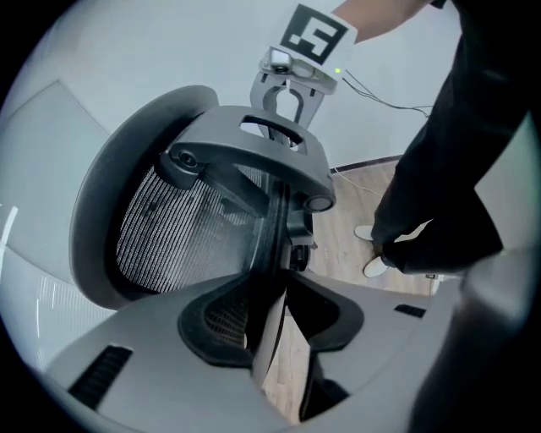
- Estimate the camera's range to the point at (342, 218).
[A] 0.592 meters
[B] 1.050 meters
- B
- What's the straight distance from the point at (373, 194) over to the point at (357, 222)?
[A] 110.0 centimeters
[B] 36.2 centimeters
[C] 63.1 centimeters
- B
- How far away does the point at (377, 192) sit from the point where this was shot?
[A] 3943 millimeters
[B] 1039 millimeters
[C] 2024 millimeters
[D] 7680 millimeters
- B
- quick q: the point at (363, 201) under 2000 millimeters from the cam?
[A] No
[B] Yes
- B
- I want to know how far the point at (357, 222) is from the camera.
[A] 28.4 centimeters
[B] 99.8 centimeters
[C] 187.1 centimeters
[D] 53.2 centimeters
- B
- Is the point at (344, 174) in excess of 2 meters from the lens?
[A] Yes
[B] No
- B
